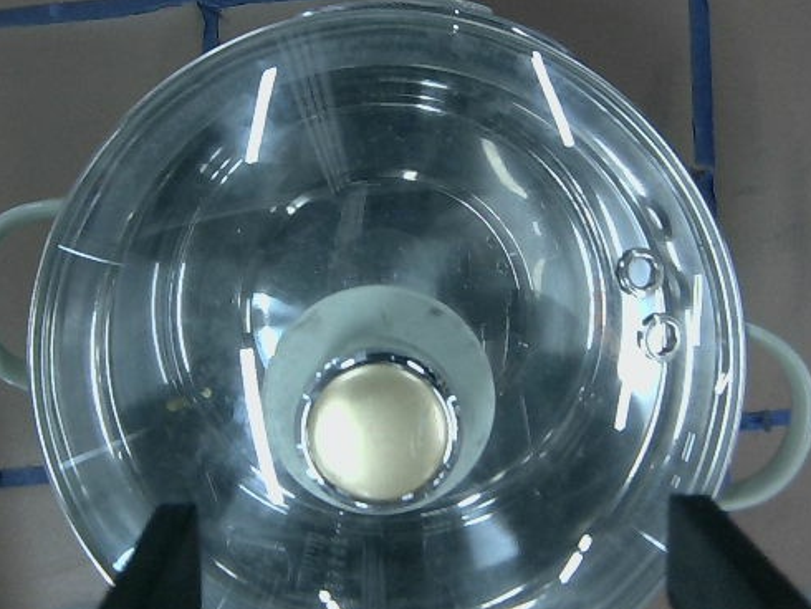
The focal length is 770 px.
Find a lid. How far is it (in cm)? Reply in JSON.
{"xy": [388, 302], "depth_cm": 22.7}
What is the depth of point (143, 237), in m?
0.288
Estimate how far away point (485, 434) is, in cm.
22.8
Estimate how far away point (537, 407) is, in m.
0.335
